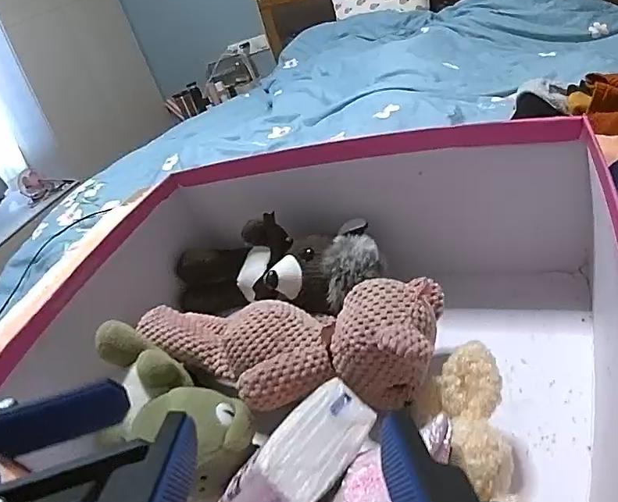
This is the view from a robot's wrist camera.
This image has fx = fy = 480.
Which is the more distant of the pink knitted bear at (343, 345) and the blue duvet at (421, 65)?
the blue duvet
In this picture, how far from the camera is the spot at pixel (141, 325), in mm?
287 mm
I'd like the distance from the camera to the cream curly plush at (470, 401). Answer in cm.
18.0 cm
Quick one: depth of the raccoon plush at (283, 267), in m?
0.291 m
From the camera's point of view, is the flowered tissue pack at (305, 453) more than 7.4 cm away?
yes
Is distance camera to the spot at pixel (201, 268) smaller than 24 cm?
no
